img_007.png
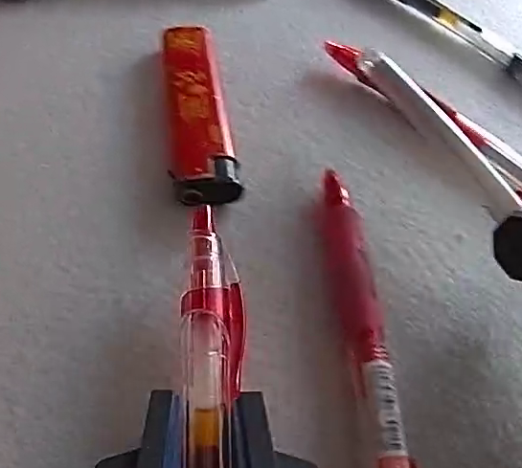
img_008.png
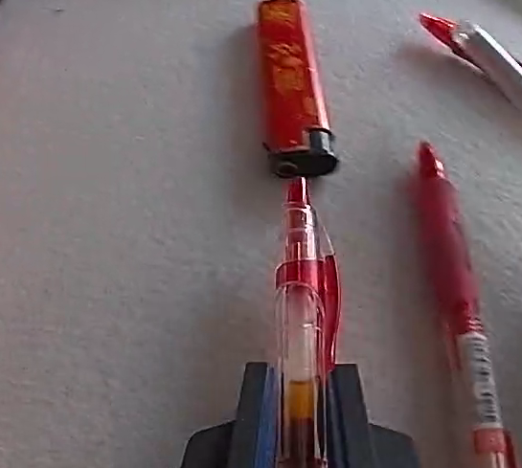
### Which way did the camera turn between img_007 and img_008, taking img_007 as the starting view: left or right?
Left

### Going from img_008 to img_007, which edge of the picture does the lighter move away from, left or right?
Right

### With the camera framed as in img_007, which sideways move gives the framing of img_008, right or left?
Left

